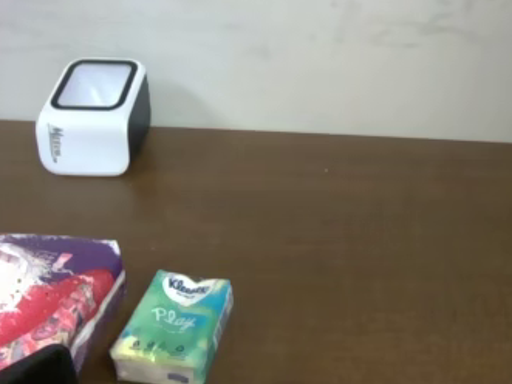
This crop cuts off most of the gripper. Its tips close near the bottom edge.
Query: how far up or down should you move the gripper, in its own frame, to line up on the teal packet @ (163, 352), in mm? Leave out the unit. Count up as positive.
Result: -128
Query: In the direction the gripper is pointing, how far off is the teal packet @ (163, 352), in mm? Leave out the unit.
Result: 145
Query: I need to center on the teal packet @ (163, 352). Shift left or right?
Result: left
